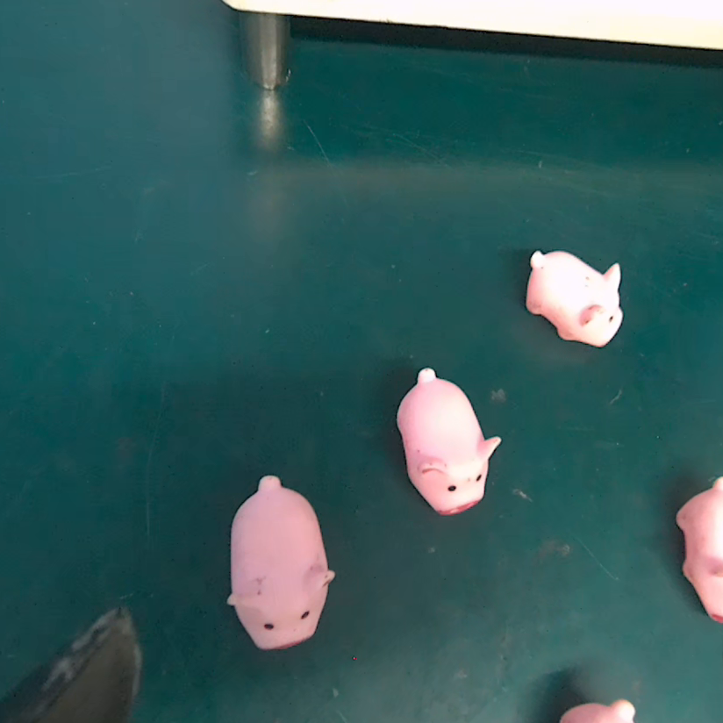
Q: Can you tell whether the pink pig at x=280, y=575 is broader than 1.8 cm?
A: yes
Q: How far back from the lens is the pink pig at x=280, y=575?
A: 19 cm
